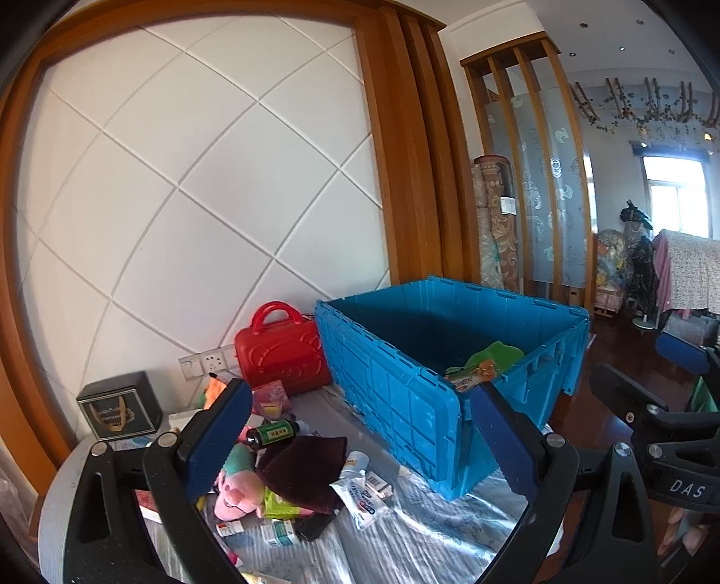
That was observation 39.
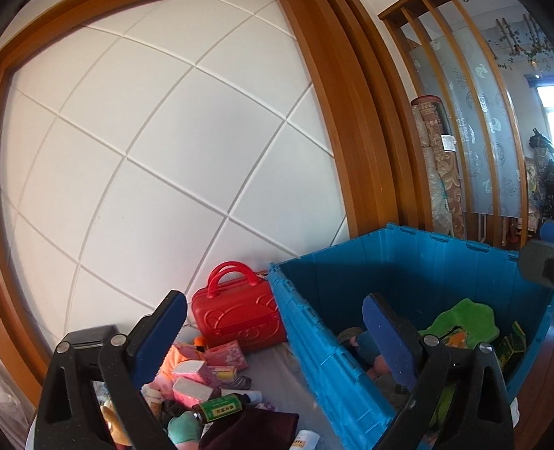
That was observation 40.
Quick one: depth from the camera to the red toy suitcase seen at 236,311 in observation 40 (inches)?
roughly 23.6 in
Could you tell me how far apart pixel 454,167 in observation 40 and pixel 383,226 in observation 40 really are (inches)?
roughly 25.0 in
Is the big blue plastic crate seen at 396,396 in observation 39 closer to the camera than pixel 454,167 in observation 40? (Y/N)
Y
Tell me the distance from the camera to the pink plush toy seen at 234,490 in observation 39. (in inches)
roughly 15.4 in
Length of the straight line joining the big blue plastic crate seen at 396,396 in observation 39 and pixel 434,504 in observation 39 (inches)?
roughly 10.2 in
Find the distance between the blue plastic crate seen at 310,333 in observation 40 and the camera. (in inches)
roughly 11.5 in
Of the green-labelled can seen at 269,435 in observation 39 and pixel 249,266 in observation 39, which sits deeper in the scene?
pixel 249,266 in observation 39
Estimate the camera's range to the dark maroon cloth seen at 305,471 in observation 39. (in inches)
roughly 18.1 in
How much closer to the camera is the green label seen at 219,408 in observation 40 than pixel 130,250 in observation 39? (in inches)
11.7 in
